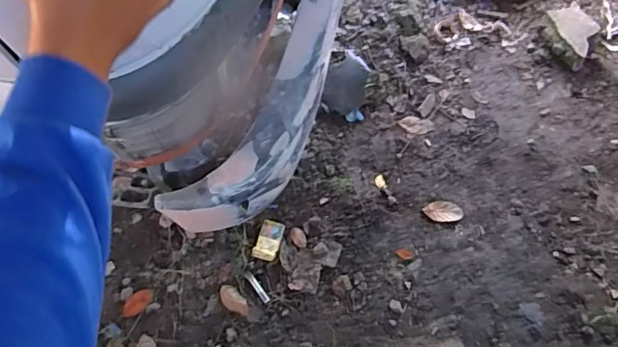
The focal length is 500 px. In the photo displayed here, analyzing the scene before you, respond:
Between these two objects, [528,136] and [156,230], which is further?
[528,136]

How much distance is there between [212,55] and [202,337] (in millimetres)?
892

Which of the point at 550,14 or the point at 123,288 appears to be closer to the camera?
the point at 123,288

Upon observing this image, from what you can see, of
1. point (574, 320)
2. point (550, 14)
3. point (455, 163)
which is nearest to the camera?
point (574, 320)

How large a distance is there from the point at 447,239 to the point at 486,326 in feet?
0.792

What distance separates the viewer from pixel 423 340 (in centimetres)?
127.4

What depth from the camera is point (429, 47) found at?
1675mm

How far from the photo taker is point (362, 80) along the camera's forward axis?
5.133 feet

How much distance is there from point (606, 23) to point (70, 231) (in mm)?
1916

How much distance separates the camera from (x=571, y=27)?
1.647m

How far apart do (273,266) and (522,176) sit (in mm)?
764

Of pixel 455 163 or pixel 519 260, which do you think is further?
pixel 455 163

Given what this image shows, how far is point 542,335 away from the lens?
1.286m

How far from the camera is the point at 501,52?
1.686m

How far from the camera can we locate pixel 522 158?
4.909 ft

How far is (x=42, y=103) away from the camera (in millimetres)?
315

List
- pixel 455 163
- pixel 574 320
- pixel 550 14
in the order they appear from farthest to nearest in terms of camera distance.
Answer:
pixel 550 14 > pixel 455 163 > pixel 574 320

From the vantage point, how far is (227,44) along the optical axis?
1.934 feet

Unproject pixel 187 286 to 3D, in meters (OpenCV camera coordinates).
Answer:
(-0.319, 0.297, 1.319)

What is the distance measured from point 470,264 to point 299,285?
0.459 metres

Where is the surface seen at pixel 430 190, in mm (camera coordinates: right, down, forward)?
(351, 49, 1463)

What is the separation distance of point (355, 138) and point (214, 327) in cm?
66.5

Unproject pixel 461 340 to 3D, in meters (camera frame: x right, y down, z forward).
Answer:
(0.385, 0.424, 1.275)
